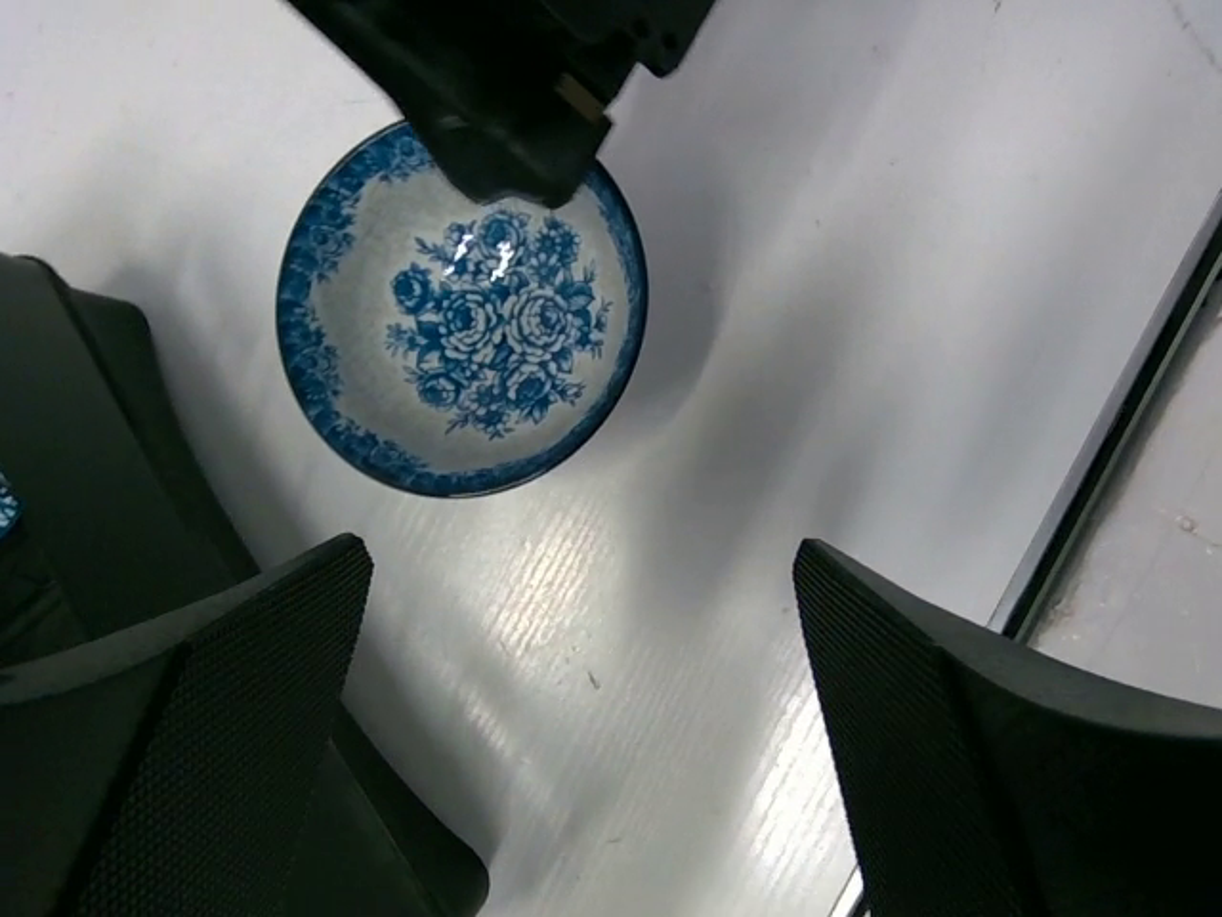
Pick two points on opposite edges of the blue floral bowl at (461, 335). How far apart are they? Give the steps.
True size ≈ 11.7 cm
Edge pixels: (278, 280), (637, 357)
Size in pixels = √((637 − 278)² + (357 − 280)²) = 367 px
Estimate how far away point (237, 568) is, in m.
0.260
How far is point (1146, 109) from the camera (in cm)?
24.0
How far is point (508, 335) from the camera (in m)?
0.271
